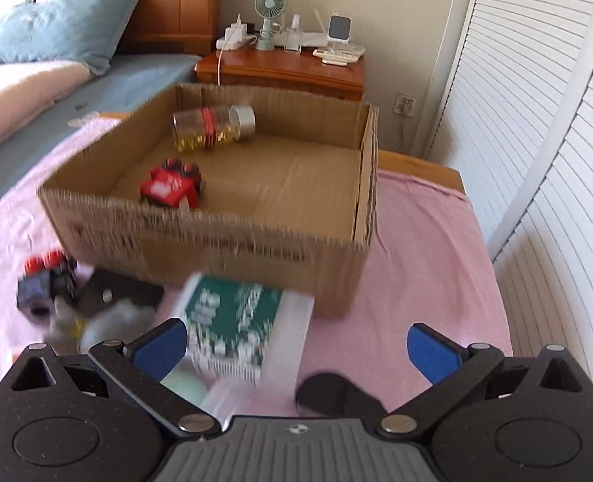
point (37, 153) depth estimate: 536 mm
point (249, 140) depth (from camera): 407 mm
true distance point (202, 181) to point (249, 140): 128 mm
3D dist point (535, 228) to point (293, 109): 442 mm
depth to point (535, 228): 484 mm
direct distance point (183, 401)–point (37, 153): 721 mm
camera range to point (293, 109): 394 mm
foreground pick, point (576, 247) vs point (202, 181): point (202, 181)
